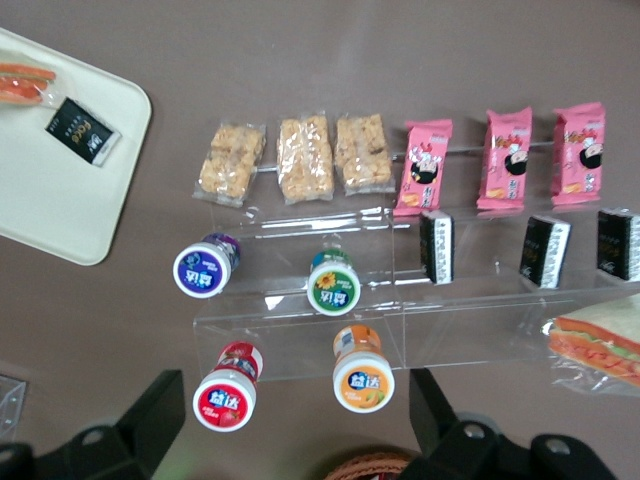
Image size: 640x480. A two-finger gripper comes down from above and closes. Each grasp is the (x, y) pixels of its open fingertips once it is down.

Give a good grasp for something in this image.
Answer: [[298, 285], [366, 279]]

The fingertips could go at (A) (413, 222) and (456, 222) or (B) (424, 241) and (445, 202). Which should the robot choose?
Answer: A

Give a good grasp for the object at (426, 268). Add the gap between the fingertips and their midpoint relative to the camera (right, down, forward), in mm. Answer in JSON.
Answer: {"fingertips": [[407, 244], [461, 241]], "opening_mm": 63, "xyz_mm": [126, 2, 443]}

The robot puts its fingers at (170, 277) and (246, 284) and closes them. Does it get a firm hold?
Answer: Yes

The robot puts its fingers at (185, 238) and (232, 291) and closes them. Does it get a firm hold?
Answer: Yes

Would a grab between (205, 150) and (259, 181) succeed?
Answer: Yes

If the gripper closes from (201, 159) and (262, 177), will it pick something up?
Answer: Yes

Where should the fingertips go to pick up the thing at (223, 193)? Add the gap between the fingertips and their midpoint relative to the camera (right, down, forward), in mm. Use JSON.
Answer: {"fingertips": [[202, 152], [264, 173]], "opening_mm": 86, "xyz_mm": [-120, -103, 511]}

